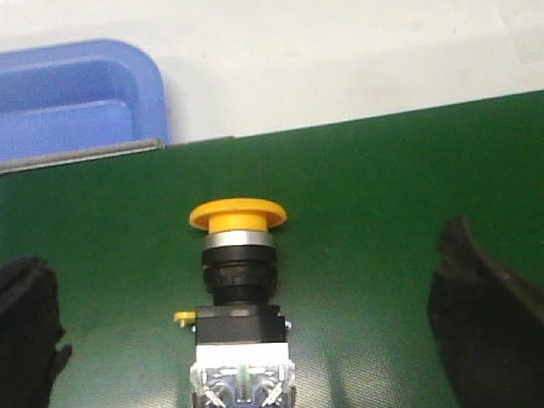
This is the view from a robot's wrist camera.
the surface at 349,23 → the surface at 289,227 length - 18 centimeters
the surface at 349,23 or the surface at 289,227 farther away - the surface at 349,23
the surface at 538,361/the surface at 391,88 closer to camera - the surface at 538,361
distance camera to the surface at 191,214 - 25 centimeters
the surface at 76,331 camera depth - 24 centimeters
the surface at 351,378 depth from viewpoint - 23 centimeters
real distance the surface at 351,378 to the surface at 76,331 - 11 centimeters
